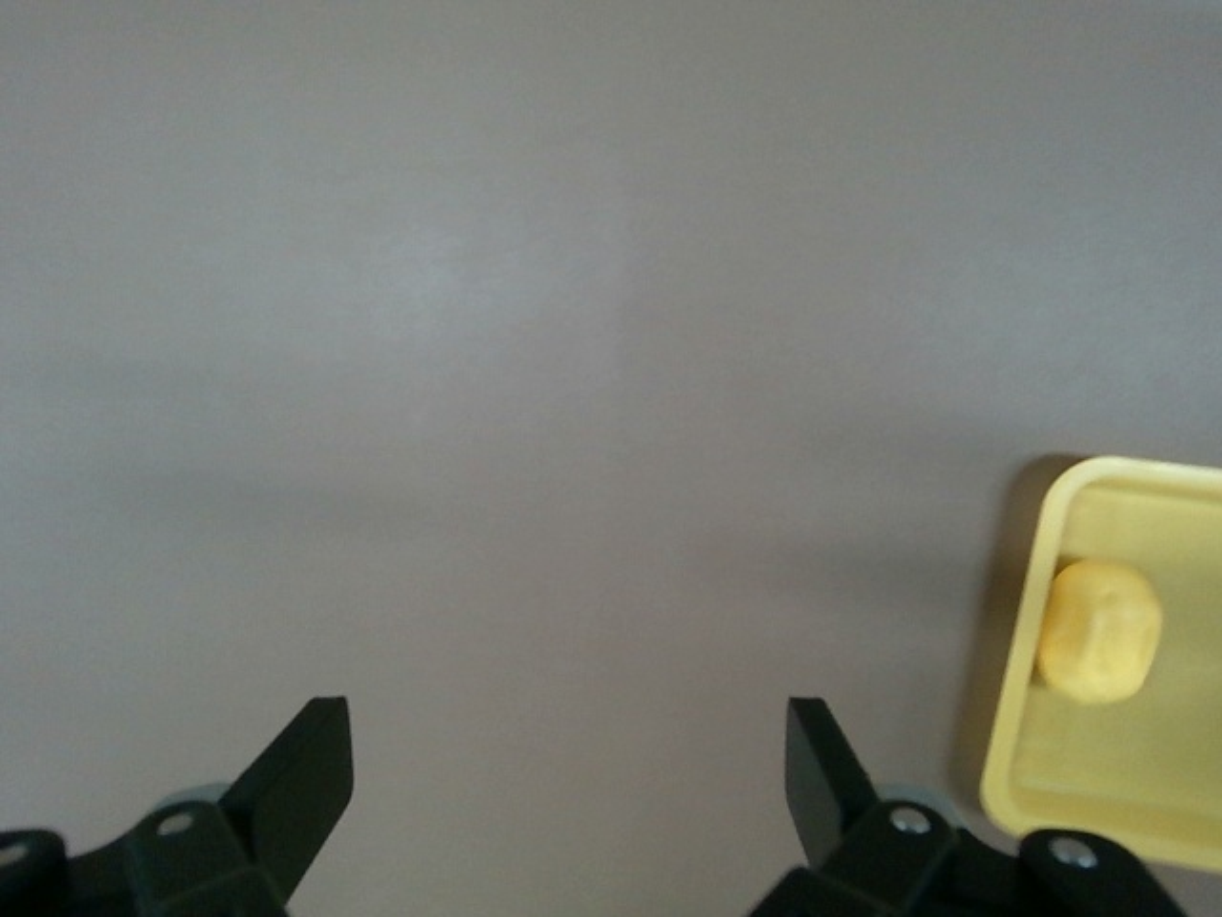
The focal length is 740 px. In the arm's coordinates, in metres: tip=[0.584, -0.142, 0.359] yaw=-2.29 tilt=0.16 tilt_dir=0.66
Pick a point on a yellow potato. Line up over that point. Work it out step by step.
Yellow potato: at (1100, 631)
Spot straight below the gripper: (682, 525)
Error right in the image: about 0.261 m
Error up in the image: about -0.063 m
Image right, in the arm's axes = (cos(yaw), sin(yaw)) = (cos(-2.29), sin(-2.29)) = (-0.659, -0.752)
Image up, in the arm's axes = (-sin(yaw), cos(yaw)) = (0.752, -0.659)
Move = error right * image right + error up * image up = 0.261 * (-0.659, -0.752) + (-0.063) * (0.752, -0.659) = (-0.219, -0.155) m
Target = tip + move = (0.584, -0.142) + (-0.219, -0.155) = (0.365, -0.297) m
Distance to move = sqrt((-0.219)^2 + (-0.155)^2) = 0.268 m
Already lined up (within 0.02 m)? 0.268 >= 0.02, so no
